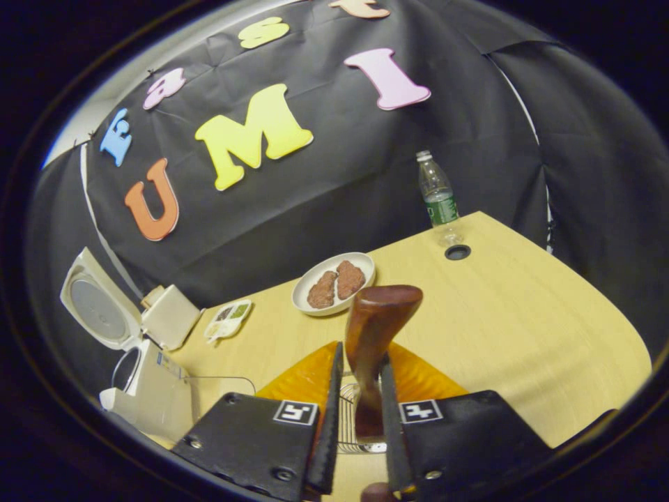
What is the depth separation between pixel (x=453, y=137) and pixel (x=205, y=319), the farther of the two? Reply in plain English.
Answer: Around 12.8 cm deeper.
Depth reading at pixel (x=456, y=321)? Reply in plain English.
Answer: About 25.5 cm from the camera.
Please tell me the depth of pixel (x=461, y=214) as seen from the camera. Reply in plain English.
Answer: The camera is 60.5 cm from pixel (x=461, y=214).
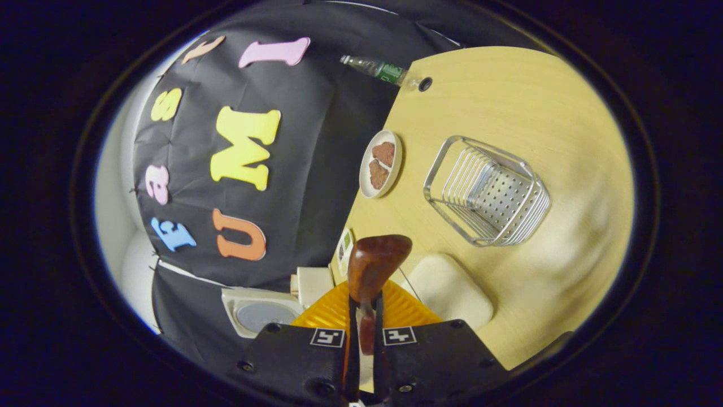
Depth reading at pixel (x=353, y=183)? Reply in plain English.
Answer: About 72.5 cm from the camera.
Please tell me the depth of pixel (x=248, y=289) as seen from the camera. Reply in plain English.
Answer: The camera is 84.8 cm from pixel (x=248, y=289).
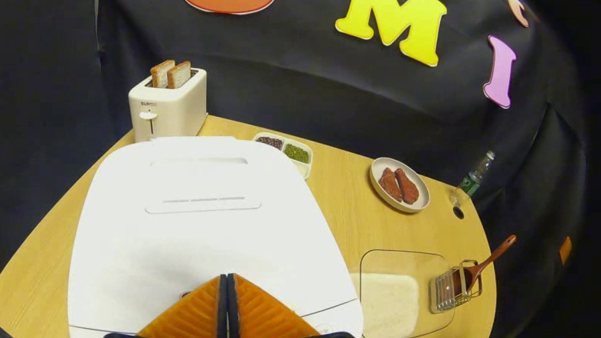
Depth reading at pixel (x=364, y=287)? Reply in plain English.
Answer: About 34.1 cm from the camera.
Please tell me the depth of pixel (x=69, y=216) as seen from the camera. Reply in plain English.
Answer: The camera is 25.1 cm from pixel (x=69, y=216).
